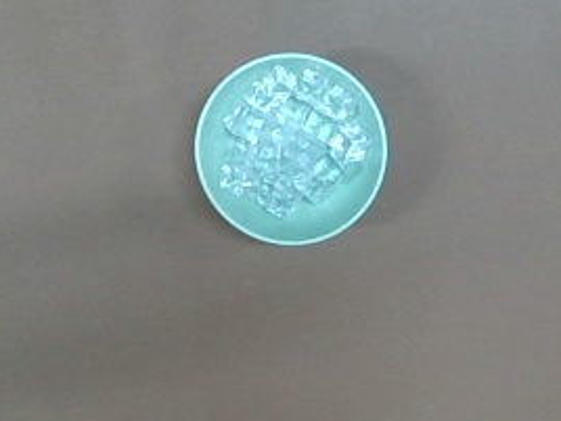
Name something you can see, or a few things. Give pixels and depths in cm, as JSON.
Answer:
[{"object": "bowl", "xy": [212, 179], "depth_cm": 58.7}]

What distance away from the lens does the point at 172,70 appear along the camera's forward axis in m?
0.616

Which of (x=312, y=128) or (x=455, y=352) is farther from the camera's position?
(x=455, y=352)

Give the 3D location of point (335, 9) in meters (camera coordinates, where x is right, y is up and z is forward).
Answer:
(0.041, 0.146, 0.599)

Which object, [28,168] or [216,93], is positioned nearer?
[216,93]

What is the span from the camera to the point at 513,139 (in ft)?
1.990

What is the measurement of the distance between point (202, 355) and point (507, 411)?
25.4cm

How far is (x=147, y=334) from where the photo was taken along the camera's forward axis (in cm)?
65.7

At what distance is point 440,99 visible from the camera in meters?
0.605

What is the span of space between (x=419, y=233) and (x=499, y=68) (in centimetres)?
13.7

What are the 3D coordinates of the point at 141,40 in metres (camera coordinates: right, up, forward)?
(-0.102, 0.125, 0.613)

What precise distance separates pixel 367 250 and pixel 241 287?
0.340 feet

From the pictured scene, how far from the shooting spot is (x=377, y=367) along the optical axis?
64.9cm

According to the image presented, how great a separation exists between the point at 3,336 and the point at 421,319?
1.114ft

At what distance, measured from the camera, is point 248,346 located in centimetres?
65.3

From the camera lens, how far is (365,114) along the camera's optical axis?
57.3 centimetres

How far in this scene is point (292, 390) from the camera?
2.157 ft
